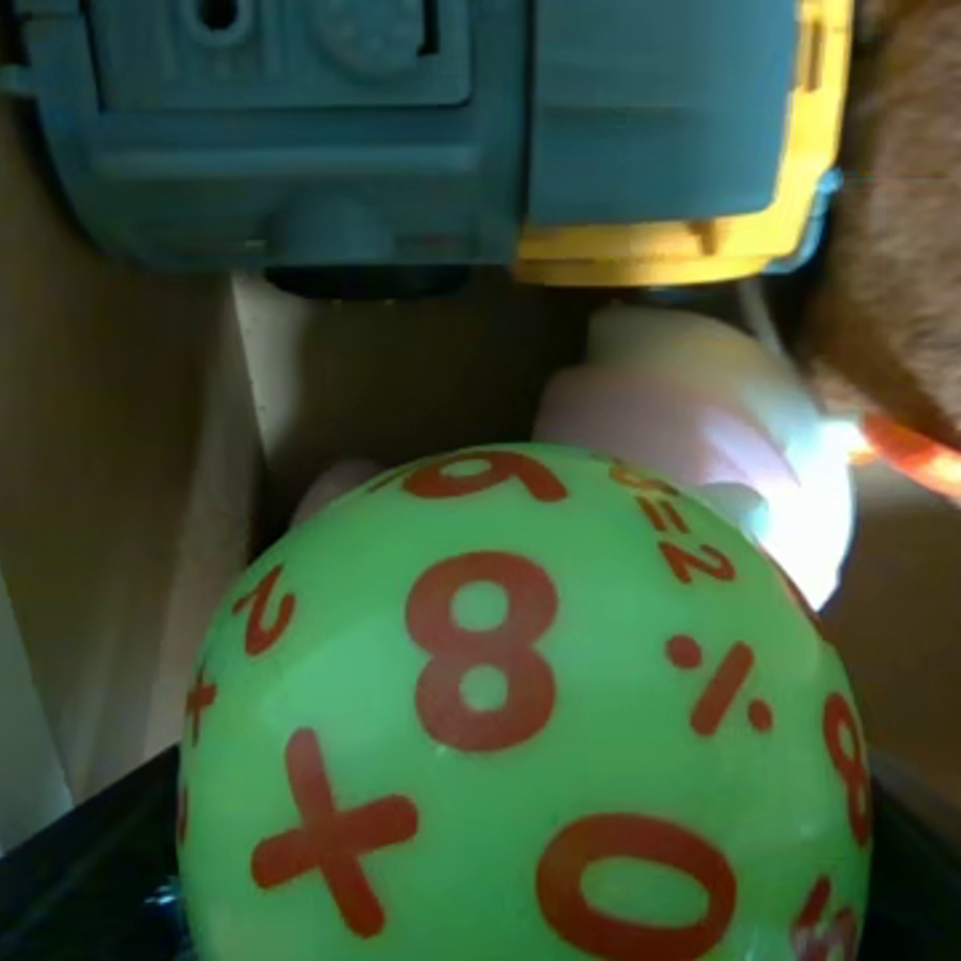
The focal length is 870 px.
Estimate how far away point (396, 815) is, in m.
0.062
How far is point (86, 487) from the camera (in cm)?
9.6
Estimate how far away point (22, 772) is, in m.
0.080
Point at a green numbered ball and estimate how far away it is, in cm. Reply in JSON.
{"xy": [521, 735], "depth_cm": 6.3}
